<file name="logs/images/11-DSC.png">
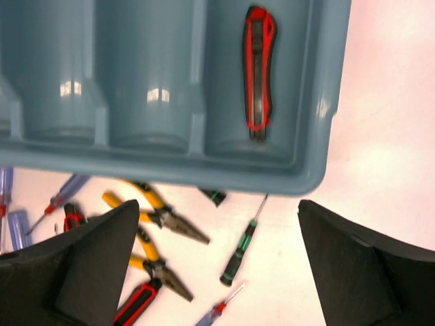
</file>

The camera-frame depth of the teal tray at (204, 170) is 27.3cm.
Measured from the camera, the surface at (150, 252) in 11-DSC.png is 38.1cm away.
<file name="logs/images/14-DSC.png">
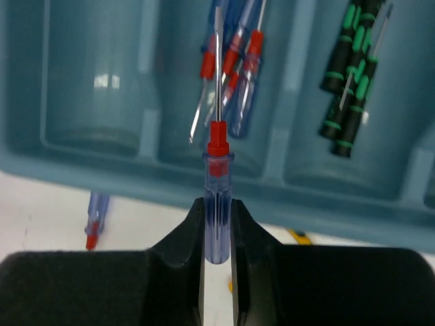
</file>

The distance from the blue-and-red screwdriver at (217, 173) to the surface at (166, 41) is 15.6cm.
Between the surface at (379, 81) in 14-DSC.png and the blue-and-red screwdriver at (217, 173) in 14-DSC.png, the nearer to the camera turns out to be the blue-and-red screwdriver at (217, 173) in 14-DSC.png.
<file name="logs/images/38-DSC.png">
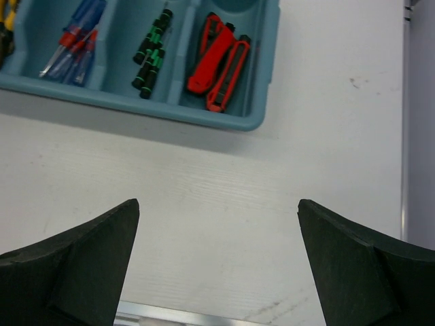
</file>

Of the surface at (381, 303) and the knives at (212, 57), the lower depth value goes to the surface at (381, 303).
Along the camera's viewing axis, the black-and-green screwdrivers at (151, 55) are 45.7cm out.
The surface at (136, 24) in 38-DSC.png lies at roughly 47.2cm from the camera.
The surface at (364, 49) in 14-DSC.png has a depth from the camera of 24.2cm.
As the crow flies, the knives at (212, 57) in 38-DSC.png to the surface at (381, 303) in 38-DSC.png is 41.9cm.
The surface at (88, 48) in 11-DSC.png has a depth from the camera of 28.4cm.
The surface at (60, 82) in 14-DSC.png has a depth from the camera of 26.9cm.
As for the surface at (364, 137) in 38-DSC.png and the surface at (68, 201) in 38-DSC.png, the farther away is the surface at (364, 137) in 38-DSC.png.
